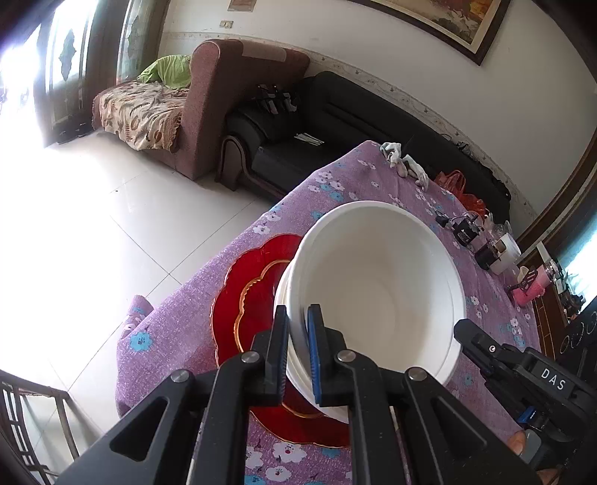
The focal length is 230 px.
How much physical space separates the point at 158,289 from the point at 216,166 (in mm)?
914

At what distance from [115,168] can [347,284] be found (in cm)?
181.6

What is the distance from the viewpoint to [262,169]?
122.6 centimetres

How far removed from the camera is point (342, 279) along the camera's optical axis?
177mm

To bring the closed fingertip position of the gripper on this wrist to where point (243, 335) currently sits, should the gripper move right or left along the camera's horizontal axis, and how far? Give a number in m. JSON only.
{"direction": "left", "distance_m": 0.044}

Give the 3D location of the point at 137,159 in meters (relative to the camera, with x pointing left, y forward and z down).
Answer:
(1.203, 1.306, -0.689)

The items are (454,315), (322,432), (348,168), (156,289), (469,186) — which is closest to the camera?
(322,432)

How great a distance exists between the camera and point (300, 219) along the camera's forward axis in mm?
315

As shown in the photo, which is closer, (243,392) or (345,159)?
(243,392)

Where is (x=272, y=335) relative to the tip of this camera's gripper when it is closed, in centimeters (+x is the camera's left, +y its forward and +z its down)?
(1.1, -3.8, 0.1)

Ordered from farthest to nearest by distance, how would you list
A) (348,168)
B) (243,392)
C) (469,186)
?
(469,186), (348,168), (243,392)

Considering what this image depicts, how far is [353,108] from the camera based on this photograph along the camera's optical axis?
4.324ft

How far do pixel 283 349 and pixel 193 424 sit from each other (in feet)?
0.154

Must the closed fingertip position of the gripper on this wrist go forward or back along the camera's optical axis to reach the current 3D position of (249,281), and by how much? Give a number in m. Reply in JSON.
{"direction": "forward", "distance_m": 0.072}

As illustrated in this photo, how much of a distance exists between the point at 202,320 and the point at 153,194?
1.352m

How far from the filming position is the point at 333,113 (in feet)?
4.484

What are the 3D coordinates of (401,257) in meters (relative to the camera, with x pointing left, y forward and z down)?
(-0.090, 0.186, 0.005)

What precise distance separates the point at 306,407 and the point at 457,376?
0.259 meters

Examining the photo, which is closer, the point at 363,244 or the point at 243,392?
the point at 243,392

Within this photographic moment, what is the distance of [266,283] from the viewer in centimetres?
21.3

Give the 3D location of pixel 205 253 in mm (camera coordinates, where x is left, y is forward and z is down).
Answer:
(467, 1087, 10)

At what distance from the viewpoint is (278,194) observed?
1292 mm

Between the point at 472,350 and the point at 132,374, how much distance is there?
0.889 feet

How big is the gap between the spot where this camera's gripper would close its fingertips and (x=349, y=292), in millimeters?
64

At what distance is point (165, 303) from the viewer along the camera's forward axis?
0.190 metres

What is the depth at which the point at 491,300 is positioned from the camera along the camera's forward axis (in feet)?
1.317

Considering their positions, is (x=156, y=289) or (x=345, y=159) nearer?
(x=345, y=159)
